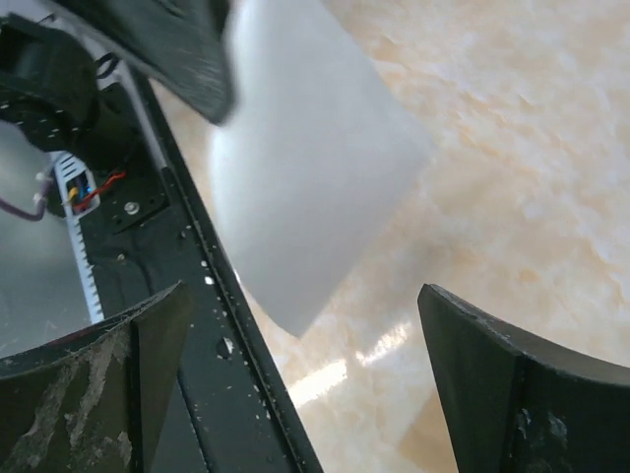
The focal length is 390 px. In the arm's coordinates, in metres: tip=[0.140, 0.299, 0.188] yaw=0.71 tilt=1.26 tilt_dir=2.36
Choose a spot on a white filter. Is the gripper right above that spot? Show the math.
White filter: pixel (318, 153)
Where the gripper would land: (323, 309)
Gap right in the picture ~ 0.008 m
Gap up in the picture ~ 0.052 m
Picture right, in the arm's axes = (cos(yaw), sin(yaw)) = (cos(0.71), sin(0.71)) = (0.758, 0.652)
Picture up, in the arm's axes = (-sin(yaw), cos(yaw)) = (-0.652, 0.758)
Move = gap right * picture right + gap up * picture up = 0.008 * (0.758, 0.652) + 0.052 * (-0.652, 0.758) = (-0.028, 0.045) m
Target = tip + move = (0.140, 0.299) + (-0.028, 0.045) = (0.112, 0.344) m
Distance to move = sqrt((-0.028)**2 + 0.045**2) = 0.053 m
Lined up (within 0.02 m)? 0.053 >= 0.02, so no
